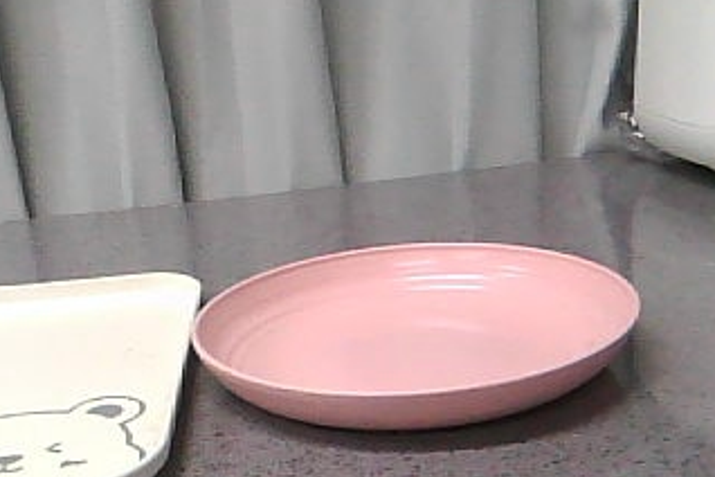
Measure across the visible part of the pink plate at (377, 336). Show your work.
Actual size ≈ 18.8 cm
Opposite edges: (194, 336), (626, 336)
Size in the image = 626 - 194 = 432 px
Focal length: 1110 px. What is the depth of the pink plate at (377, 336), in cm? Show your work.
Distance = focal length * actual size / size in the image = 1110 * 18.8 / 432 = 48.3 cm
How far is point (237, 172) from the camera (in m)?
0.901
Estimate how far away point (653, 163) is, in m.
0.826
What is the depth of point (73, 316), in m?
0.625
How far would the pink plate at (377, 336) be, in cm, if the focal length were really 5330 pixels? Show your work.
Distance = focal length * actual size / size in the image = 5330 * 18.8 / 432 = 232.0 cm
